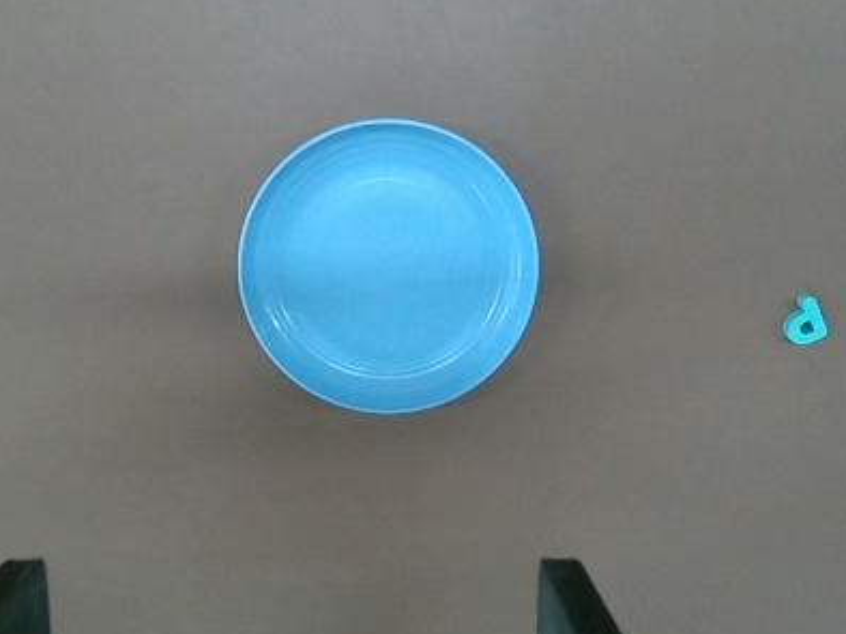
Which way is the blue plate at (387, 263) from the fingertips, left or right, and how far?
right by 36 mm

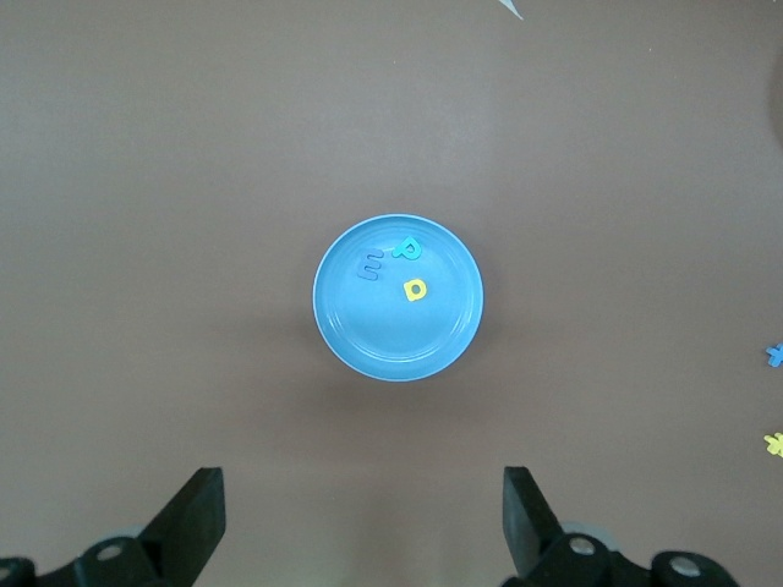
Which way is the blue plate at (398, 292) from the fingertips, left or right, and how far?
right by 13 mm

